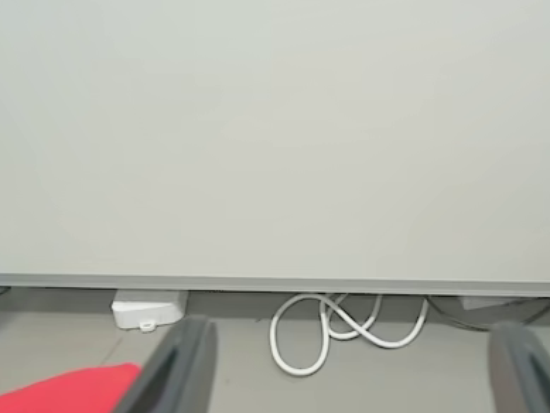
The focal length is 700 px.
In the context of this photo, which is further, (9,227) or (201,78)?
(9,227)

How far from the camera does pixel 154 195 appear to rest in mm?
836

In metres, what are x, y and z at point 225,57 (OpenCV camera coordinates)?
(-0.048, -0.146, 0.724)

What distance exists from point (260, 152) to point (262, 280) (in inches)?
6.84

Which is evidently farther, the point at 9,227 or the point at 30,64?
the point at 9,227

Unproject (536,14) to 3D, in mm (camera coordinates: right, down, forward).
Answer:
(232, -171, 618)

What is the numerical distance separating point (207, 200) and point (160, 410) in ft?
2.414

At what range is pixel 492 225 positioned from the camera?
0.731 metres

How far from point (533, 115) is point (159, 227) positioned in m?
0.451

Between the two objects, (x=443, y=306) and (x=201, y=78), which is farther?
(x=443, y=306)

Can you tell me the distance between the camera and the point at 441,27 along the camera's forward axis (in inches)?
25.53

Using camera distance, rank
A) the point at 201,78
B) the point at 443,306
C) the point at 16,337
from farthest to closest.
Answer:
the point at 16,337, the point at 443,306, the point at 201,78

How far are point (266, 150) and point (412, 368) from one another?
0.973 ft

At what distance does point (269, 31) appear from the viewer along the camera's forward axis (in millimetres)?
699

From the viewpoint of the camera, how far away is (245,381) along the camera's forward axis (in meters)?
0.807

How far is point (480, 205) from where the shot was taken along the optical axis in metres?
0.724

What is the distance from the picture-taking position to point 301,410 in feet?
2.453

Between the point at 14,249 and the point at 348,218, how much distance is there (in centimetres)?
45.3

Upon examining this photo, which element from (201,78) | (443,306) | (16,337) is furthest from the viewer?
(16,337)

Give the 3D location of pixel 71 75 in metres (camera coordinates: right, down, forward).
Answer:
(-0.214, -0.135, 0.785)

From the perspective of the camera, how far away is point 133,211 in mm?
855

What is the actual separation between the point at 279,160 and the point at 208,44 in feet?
0.447

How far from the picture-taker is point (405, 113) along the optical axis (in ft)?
2.295
